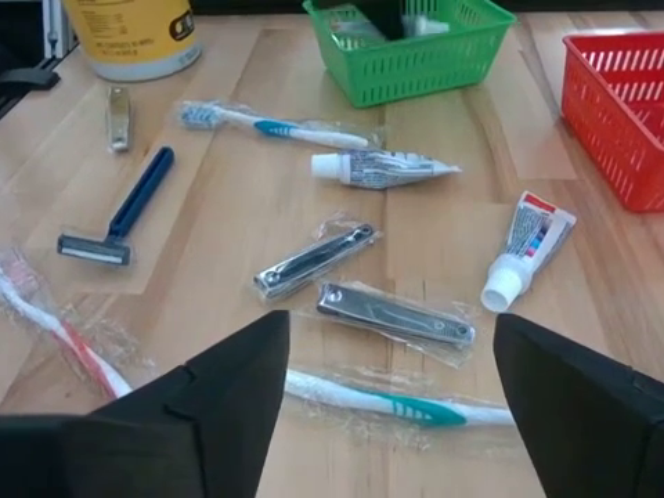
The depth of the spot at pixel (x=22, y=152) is 0.366 metres.
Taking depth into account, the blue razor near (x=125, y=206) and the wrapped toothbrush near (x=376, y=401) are 0.207 metres apart.
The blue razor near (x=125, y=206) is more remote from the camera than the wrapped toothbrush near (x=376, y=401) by 0.100 metres.
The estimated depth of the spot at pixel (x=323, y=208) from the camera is 0.299 metres.
